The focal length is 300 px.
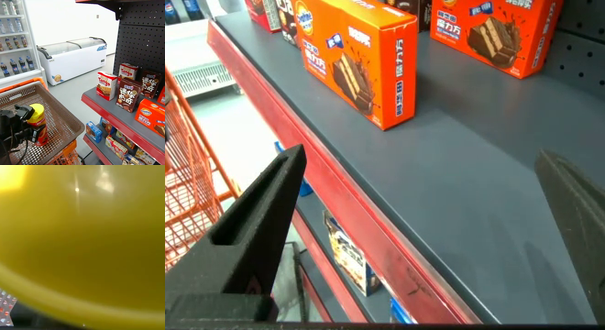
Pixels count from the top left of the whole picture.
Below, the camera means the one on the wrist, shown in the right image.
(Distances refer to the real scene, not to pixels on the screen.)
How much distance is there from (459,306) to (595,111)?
291mm

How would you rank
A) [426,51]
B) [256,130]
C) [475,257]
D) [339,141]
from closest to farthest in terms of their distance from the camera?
[475,257]
[339,141]
[426,51]
[256,130]

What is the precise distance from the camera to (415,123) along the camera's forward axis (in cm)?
33.0

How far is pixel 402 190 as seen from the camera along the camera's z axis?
264 mm

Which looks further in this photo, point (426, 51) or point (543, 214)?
point (426, 51)

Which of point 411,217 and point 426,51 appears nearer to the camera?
point 411,217

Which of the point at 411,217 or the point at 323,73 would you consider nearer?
the point at 411,217

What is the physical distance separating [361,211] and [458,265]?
0.310ft

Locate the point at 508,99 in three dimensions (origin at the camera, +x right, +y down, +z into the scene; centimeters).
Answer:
(15.1, -8.0, 35.8)

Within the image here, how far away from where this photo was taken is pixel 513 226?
0.232 m

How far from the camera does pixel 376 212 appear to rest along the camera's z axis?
250 mm

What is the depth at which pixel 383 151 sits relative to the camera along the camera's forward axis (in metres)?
0.299

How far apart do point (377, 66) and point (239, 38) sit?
1.123 ft

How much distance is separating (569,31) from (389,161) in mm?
312

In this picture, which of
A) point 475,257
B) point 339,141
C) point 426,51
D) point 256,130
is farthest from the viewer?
point 256,130

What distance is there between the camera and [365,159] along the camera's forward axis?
11.53 inches

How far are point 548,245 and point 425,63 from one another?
0.987 ft

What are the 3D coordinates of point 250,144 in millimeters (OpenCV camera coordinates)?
(-698, -108, 1600)

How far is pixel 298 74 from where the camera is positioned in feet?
1.351

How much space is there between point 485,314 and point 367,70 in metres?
0.233

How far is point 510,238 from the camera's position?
0.225m

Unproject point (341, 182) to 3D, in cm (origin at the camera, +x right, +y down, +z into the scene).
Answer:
(-4.0, 1.7, 28.2)

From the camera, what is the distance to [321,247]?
65.5cm
